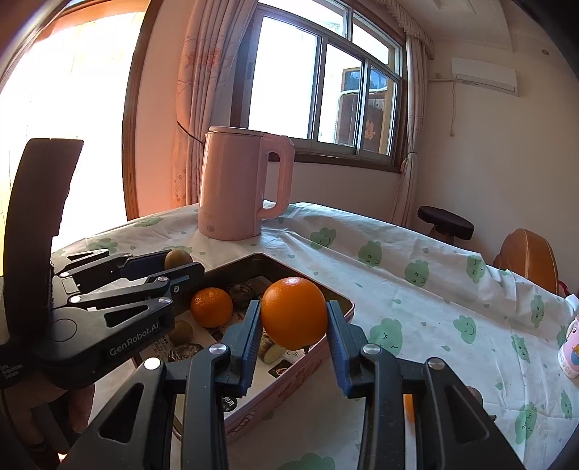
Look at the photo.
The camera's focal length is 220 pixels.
**distance from camera to the spot at (285, 69)?
(a) 41.8 inches
(b) 87.1 inches**
(a) 41.8 inches

**So how far is the spot at (208, 228) from the spot at (285, 69)?
(a) 76.3 inches
(b) 32.9 inches
(c) 50.1 inches**
(c) 50.1 inches

**I need the depth offset of the spot at (326, 193) relative to the spot at (253, 184), please.
(a) 22.6 inches
(b) 45.5 inches
(c) 11.2 inches
(d) 5.5 inches**
(b) 45.5 inches

**checking depth order, the spot at (129, 243) or the spot at (468, 140) nearer the camera?
(a) the spot at (129, 243)
(b) the spot at (468, 140)**
(a) the spot at (129, 243)

